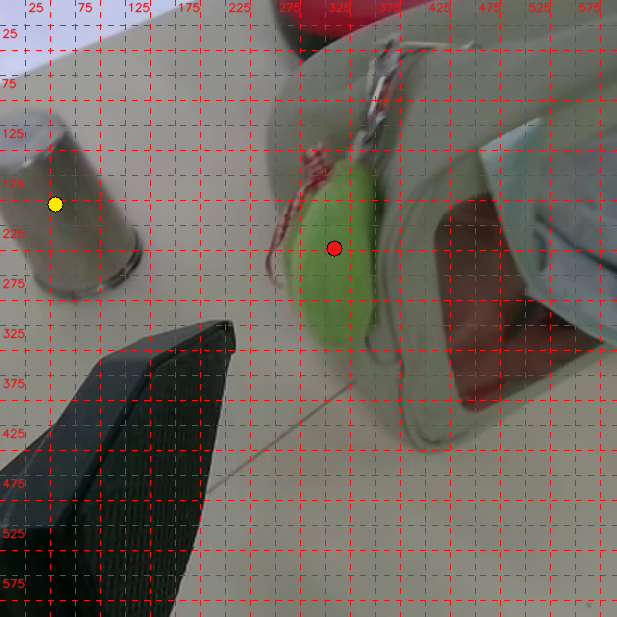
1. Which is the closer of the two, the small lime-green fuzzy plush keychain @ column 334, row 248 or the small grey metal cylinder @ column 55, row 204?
small lime-green fuzzy plush keychain
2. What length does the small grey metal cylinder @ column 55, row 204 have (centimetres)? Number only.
10.2
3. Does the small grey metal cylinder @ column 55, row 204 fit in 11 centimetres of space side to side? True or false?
True
